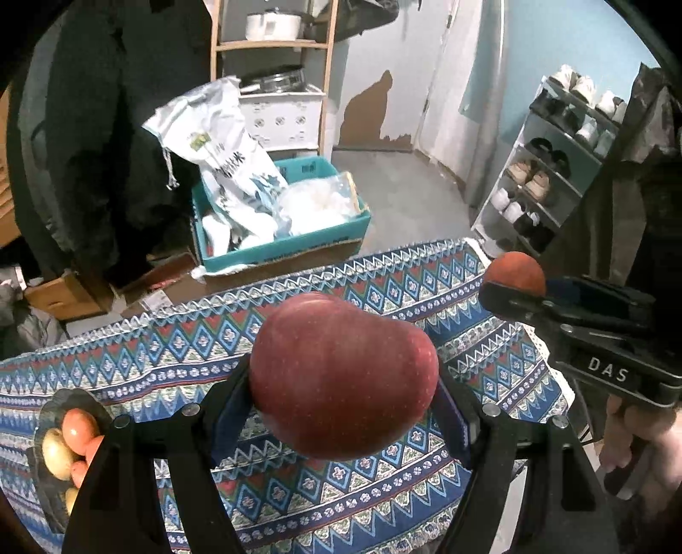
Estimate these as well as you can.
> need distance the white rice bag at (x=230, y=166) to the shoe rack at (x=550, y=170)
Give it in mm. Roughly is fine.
about 1108 millimeters
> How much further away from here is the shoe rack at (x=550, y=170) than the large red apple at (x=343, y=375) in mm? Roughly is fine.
about 635 millimeters
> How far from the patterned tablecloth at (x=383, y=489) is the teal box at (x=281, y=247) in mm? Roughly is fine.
about 420 millimeters
